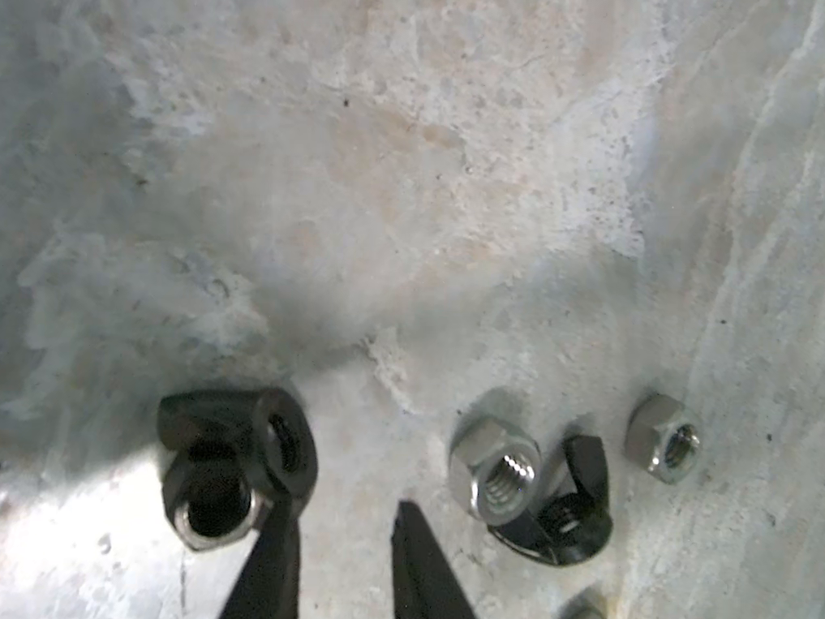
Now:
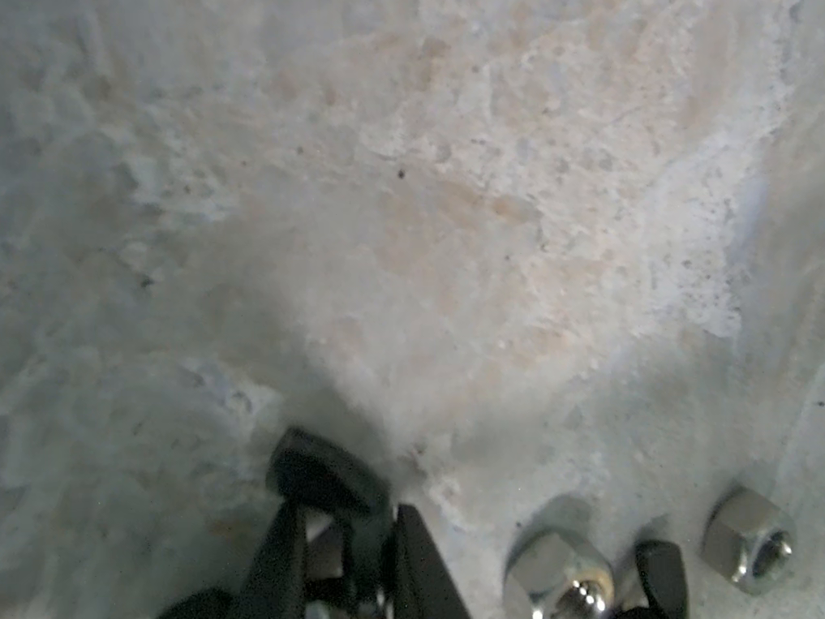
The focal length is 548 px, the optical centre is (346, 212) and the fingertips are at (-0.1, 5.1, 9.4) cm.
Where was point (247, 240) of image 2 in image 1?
[222, 152]
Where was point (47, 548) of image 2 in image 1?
[63, 402]
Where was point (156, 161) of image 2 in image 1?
[148, 84]
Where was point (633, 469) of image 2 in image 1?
[557, 369]
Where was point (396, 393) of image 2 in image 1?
[349, 288]
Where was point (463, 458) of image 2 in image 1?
[408, 349]
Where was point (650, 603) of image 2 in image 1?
[579, 488]
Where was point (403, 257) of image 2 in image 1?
[350, 172]
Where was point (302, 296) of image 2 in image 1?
[268, 201]
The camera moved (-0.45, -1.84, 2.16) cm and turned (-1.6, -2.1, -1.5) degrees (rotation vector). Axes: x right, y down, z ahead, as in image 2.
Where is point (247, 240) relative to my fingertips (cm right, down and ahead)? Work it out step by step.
Same point in image 1: (222, 152)
Lens distortion: small
With the camera's turn undone = (222, 152) rotated by (1.6, 2.1, 1.5) degrees = (244, 134)
Parallax in y = 134 - 240 = -106 px
Pixels from centre = 134 - 212 = -78 px
Depth = (focal length * move down - pixels from centre * move ahead) / parallax = (548 * (-1.84) - (-78) * 2.16) / (-106) = (-1008.32 - (-168.48)) / (-106) = -839.84 / (-106) = 7.9 cm
Right of the camera = (x - centre x) * depth / focal length = (247 - 346) * 7.9 / 548 = -1.4 cm
Down from the camera = (y - centre y) * depth / focal length = (240 - 212) * 7.9 / 548 = 0.4 cm
From the fingertips = (right, down, depth) - fingertips = (-1.4, 0.4, 7.9) - (-0.1, 5.1, 9.4) = (-1.3, -4.7, -1.5) cm
Between the fingers? no
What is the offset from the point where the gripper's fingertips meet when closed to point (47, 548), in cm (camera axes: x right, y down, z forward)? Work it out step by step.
Same point in image 1: (63, 402)
Lens distortion: small
With the camera's turn undone = (63, 402) rotated by (1.6, 2.1, 1.5) degrees = (86, 375)
Parallax in y = 375 - 548 = -173 px
Pixels from centre = 375 - 212 = 163 px
Depth = (focal length * move down - pixels from centre * move ahead) / parallax = (548 * (-1.84) - 163 * 2.16) / (-173) = (-1008.32 - 352.08) / (-173) = -1360.4 / (-173) = 7.9 cm
Right of the camera: about -4.3 cm
Down from the camera: about 4.5 cm
From the fingertips = (right, down, depth) - fingertips = (-4.3, 4.5, 7.9) - (-0.1, 5.1, 9.4) = (-4.2, -0.6, -1.5) cm
Between the fingers? maybe
